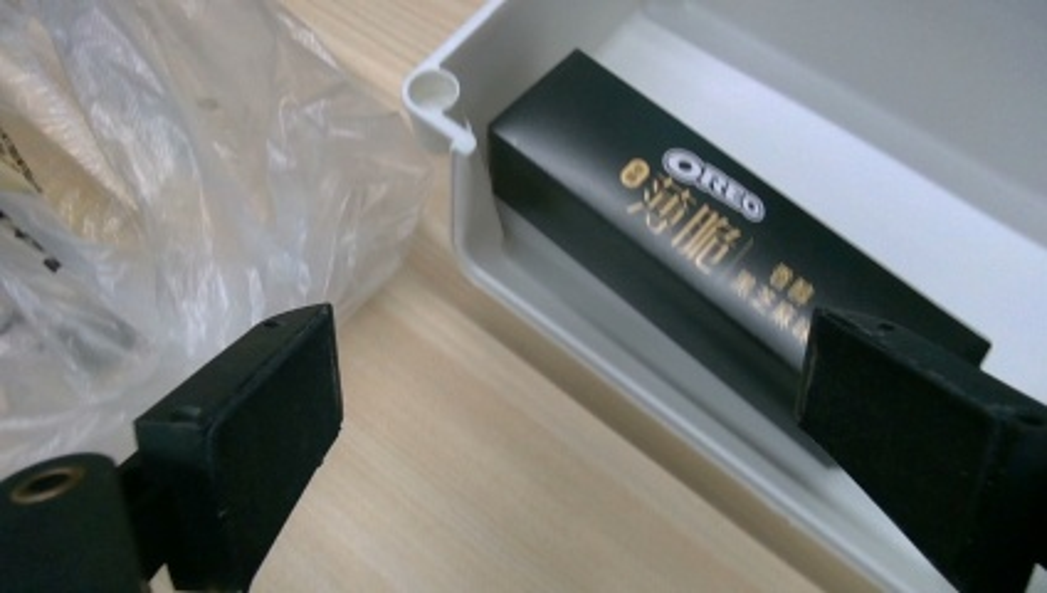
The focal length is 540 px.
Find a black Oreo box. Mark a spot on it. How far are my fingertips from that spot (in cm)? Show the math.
Where the fingertips would meet: pixel (565, 327), depth ≈ 11.2 cm
Black Oreo box: pixel (717, 258), depth ≈ 18.3 cm
Ahead = object depth - fingertip depth = 18.3 - 11.2 = 7.1 cm
Right of the fingertips ≈ 5.7 cm
Down from the fingertips ≈ -1.9 cm
Distance = √(ahead² + right² + down²) = √(7.1² + 5.7² + (-1.9)²) = 9.3 cm
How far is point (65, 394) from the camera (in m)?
0.222
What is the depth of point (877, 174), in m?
0.260
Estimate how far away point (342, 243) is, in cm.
24.5
